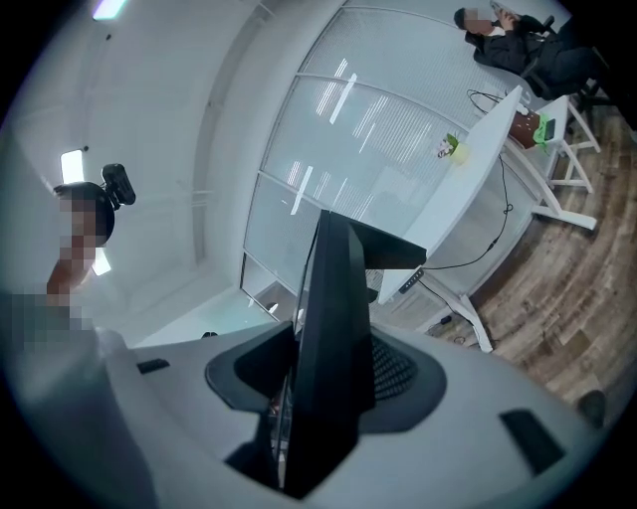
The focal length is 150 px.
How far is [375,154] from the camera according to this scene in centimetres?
97.8

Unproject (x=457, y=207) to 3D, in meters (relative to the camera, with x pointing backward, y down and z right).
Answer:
(-0.433, -0.162, 0.501)

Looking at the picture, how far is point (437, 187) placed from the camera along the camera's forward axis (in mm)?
866

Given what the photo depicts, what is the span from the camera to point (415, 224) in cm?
96.0

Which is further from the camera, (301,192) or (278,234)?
(278,234)

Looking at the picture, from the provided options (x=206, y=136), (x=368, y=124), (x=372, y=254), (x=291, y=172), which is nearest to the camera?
(x=372, y=254)

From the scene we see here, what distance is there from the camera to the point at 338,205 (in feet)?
4.047

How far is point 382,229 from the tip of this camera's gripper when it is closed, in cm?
116.8

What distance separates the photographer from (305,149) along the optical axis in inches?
47.22

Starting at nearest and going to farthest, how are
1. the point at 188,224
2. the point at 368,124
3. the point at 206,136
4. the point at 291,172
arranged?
the point at 368,124
the point at 291,172
the point at 206,136
the point at 188,224

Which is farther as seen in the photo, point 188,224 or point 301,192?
point 188,224

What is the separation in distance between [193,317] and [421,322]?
125.02 inches

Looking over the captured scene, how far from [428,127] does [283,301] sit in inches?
100.60

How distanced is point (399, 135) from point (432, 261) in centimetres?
100.5

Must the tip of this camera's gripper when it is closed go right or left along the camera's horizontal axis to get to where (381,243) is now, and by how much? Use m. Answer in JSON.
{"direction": "right", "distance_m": 0.067}

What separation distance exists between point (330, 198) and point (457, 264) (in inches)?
47.25

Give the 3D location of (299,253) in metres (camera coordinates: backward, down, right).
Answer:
(-1.576, 0.022, -0.237)

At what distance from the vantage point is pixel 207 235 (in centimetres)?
240.8

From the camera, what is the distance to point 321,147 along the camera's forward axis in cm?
113.2

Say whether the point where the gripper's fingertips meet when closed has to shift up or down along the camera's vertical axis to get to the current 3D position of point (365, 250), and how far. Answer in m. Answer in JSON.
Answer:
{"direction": "up", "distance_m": 0.054}

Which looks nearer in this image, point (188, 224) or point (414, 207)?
point (414, 207)

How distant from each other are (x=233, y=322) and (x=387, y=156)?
2.864m

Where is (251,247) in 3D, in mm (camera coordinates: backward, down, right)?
(-1908, -53, -940)

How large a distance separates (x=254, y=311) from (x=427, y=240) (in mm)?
2564

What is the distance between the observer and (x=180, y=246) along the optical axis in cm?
205.9

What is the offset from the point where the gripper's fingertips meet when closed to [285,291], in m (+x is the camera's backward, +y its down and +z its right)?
(-1.948, 0.525, -0.507)

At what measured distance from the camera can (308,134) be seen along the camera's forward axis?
1.142 meters
